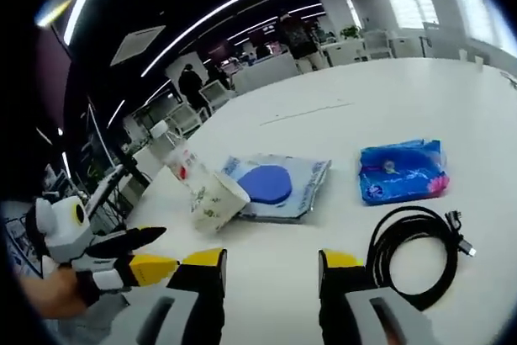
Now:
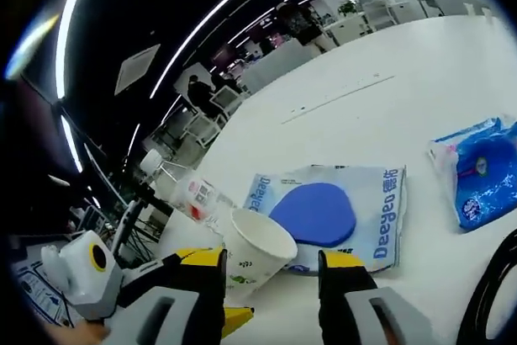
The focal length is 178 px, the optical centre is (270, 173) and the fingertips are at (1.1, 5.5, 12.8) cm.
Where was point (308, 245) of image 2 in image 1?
[258, 202]
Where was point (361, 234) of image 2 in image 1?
[293, 197]
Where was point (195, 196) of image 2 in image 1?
[186, 159]
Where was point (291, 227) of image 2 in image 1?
[248, 190]
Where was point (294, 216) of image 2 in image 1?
[252, 183]
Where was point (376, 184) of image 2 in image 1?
[308, 169]
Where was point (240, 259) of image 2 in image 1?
[214, 196]
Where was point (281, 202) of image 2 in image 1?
[245, 175]
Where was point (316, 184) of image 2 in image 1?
[270, 166]
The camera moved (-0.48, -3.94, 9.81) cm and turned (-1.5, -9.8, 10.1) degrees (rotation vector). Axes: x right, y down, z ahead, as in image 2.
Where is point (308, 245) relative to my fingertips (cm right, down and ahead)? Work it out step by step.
Same point in image 1: (258, 202)
Lens distortion: too large to triangulate
Estimated depth ~ 16.9 cm
Right of the camera ~ 4.0 cm
Down from the camera ~ 7.3 cm
From the fingertips = (right, down, depth) - fingertips = (4.0, 7.3, 16.9) - (1.1, 5.5, 12.8) = (2.9, 1.8, 4.1) cm
Between the fingers? no
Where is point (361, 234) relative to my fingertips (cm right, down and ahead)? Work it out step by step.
Same point in image 1: (293, 197)
Lens distortion: too large to triangulate
Estimated depth ~ 14.0 cm
Right of the camera ~ 8.3 cm
Down from the camera ~ 5.5 cm
From the fingertips = (right, down, depth) - fingertips = (8.3, 5.5, 14.0) - (1.1, 5.5, 12.8) = (7.2, 0.0, 1.2) cm
Between the fingers? no
